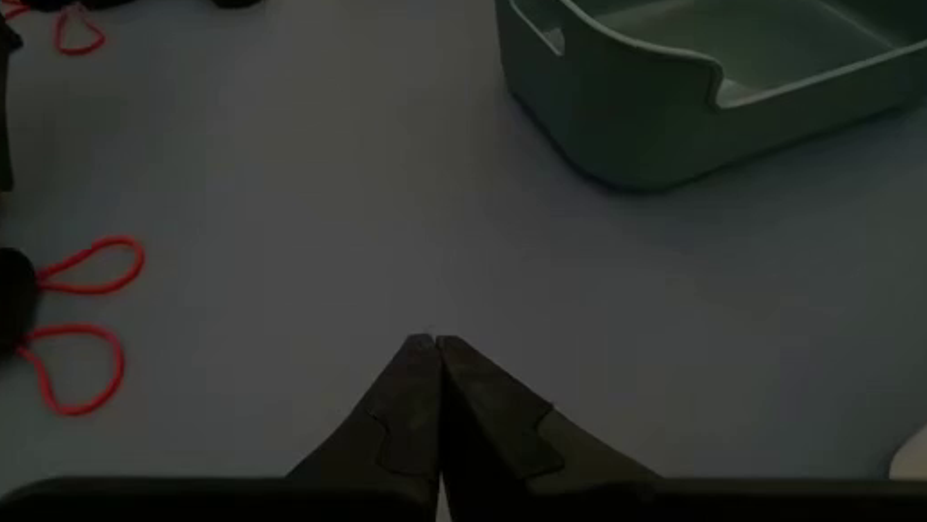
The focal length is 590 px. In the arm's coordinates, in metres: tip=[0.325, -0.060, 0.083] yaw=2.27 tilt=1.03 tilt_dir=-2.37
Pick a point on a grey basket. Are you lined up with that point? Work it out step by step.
Grey basket: at (684, 29)
Spot straight below the gripper: (456, 501)
Error right in the image ≈ 0.139 m
Error up in the image ≈ 0.236 m
Image right, in the arm's axes = (cos(yaw), sin(yaw)) = (cos(2.27), sin(2.27)) = (-0.644, 0.765)
Image up, in the arm's axes = (-sin(yaw), cos(yaw)) = (-0.765, -0.644)
Move = error right * image right + error up * image up = 0.139 * (-0.644, 0.765) + 0.236 * (-0.765, -0.644) = (-0.270, -0.046) m
Target = tip + move = (0.325, -0.060) + (-0.270, -0.046) = (0.055, -0.106) m
Length of the move = sqrt((-0.270)^2 + (-0.046)^2) = 0.274 m
Lined up (within 0.02 m)? 0.274 >= 0.02, so no
